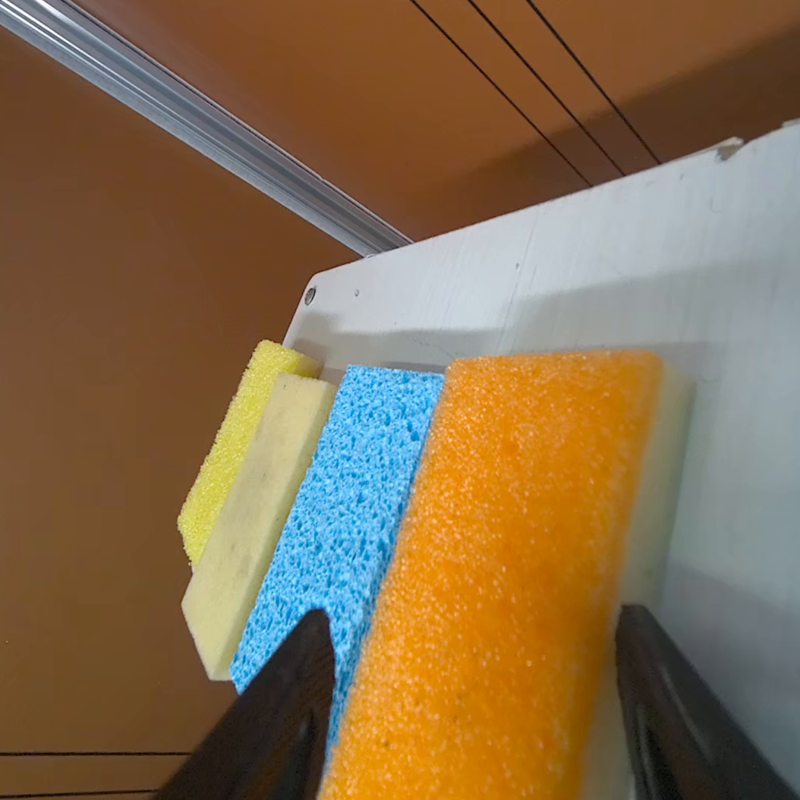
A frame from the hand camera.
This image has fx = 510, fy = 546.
(1) Would a block dropped immediately to the image-left of the orange sponge at pixel [483, 720] crowd the space between the orange sponge at pixel [483, 720] and the blue sponge at pixel [335, 546]?
Solution: yes
(2) If the gripper drifted off the blue sponge at pixel [335, 546] and ended up over the orange sponge at pixel [483, 720], which way did it drift, right or left?
Solution: right
(3) A robot must reject the incorrect claim about distance to the camera. Which does it reject: the orange sponge at pixel [483, 720] is nearer or the blue sponge at pixel [335, 546] is nearer?
Solution: the blue sponge is nearer
(4) Suppose the orange sponge at pixel [483, 720] and the blue sponge at pixel [335, 546] were aligned directly in front of the lens, one behind the other. Which would be hidden, the orange sponge at pixel [483, 720] or the blue sponge at pixel [335, 546]?
Solution: the blue sponge
